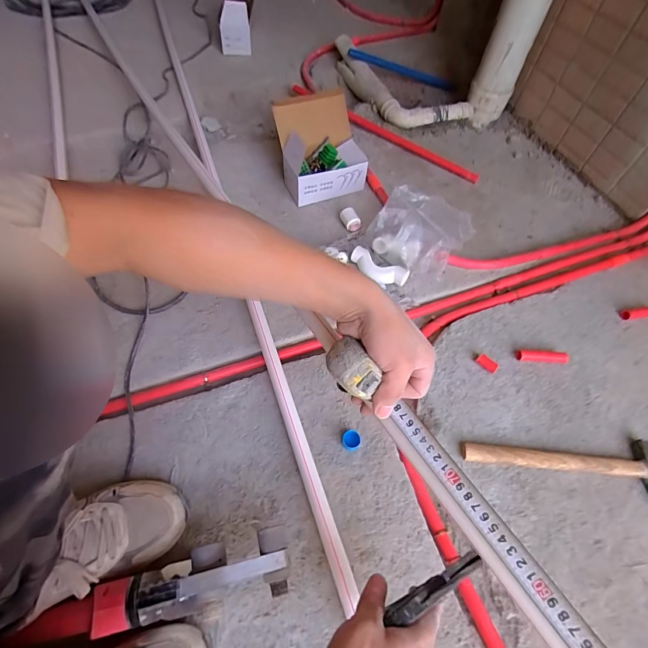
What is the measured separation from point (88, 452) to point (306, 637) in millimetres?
405

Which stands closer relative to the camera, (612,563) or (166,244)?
(166,244)

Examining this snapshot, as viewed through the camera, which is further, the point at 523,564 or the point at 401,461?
the point at 401,461

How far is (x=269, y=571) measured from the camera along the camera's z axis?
0.42m

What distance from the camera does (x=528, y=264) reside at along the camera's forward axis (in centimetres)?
79.2

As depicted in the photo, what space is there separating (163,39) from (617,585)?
1.65 meters

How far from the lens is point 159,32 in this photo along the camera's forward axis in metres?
1.10

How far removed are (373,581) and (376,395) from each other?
0.646 ft

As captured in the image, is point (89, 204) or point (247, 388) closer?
point (89, 204)

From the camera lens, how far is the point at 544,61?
96.1 cm

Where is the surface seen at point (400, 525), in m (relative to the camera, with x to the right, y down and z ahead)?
(0.111, 0.294, 0.528)

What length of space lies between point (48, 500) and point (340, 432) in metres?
0.43

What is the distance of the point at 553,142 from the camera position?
0.99m

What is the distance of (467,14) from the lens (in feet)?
3.84

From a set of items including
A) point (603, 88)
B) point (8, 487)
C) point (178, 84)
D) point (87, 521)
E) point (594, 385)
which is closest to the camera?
point (8, 487)

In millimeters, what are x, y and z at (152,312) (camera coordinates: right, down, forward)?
(-328, -22, 692)

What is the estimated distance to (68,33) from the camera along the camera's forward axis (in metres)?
1.15

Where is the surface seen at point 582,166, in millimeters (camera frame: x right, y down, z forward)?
(671, -409, 940)

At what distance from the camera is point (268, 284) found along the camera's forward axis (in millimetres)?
328

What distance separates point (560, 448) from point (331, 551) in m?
0.41

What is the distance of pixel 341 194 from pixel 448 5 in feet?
3.09

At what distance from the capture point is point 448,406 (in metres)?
0.62

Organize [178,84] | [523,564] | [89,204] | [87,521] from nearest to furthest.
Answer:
1. [89,204]
2. [523,564]
3. [87,521]
4. [178,84]
